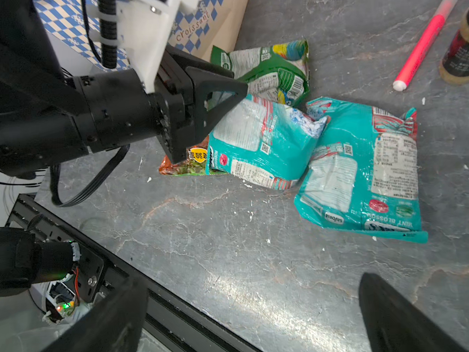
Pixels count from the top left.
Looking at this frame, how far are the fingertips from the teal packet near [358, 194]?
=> 0.193 m
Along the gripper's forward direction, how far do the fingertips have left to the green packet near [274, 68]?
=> 0.257 m
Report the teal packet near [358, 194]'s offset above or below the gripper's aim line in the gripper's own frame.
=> Down: 0.060 m
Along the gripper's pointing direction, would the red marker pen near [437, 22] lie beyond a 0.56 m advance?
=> No
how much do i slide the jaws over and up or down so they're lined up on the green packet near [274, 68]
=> Right: 0.032 m / up: 0.048 m
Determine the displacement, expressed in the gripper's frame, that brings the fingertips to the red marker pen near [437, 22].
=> Right: 0.230 m / up: 0.098 m / forward: 0.253 m
